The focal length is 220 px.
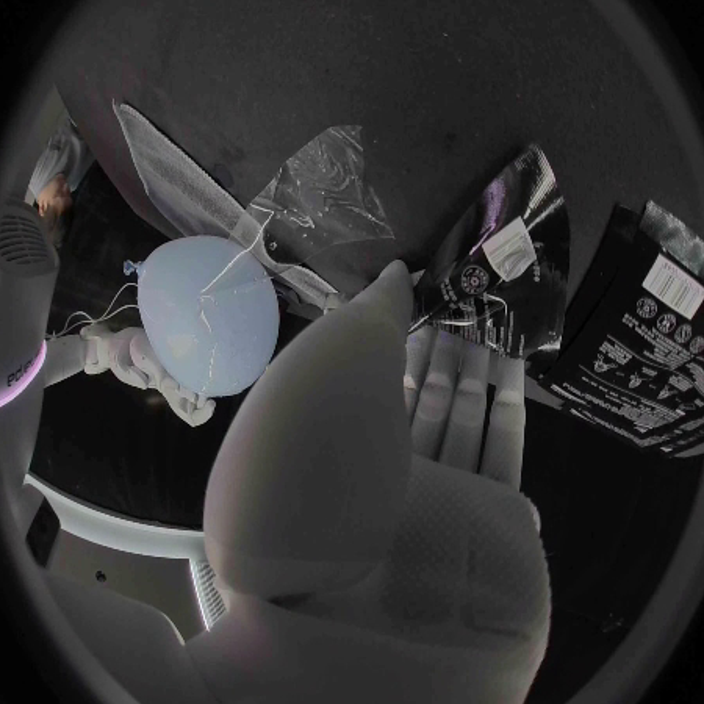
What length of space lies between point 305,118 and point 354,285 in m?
0.135

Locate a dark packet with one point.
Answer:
(502,251)

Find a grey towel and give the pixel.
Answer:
(169,185)

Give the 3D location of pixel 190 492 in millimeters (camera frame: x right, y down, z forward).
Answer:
(-1172, 818, 1143)

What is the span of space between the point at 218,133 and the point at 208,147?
2.3cm

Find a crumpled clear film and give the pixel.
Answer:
(327, 188)

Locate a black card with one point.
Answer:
[642,346]

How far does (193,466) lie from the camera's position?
115.5cm

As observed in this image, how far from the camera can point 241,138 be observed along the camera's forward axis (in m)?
0.089

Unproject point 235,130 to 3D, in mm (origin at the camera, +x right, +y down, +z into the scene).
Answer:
(-68, -102, 85)

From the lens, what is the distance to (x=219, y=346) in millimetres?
208

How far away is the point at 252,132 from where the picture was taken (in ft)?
0.273

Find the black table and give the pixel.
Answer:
[432,79]

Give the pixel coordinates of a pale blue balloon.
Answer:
[204,315]

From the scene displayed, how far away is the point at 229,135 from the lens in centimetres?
8.8

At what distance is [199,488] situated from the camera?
3.912 ft

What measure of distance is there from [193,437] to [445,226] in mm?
1618

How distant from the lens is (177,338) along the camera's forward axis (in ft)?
0.593

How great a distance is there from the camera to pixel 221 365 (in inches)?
8.58

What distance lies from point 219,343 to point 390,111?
0.750 ft
